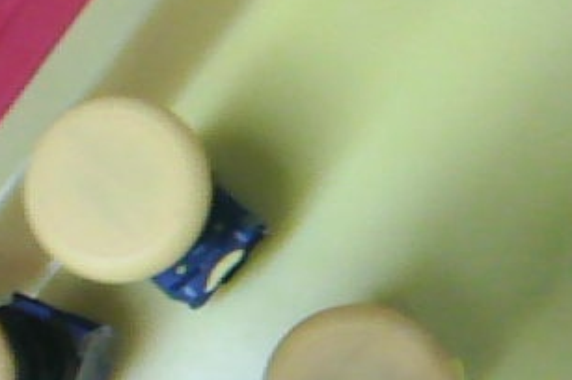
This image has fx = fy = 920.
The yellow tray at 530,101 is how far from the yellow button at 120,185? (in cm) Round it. Approx. 12 cm.
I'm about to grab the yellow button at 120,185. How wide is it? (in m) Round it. Approx. 0.04 m.
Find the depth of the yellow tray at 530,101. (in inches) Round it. Approx. 10 in.
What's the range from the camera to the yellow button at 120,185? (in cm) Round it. Approx. 18 cm.
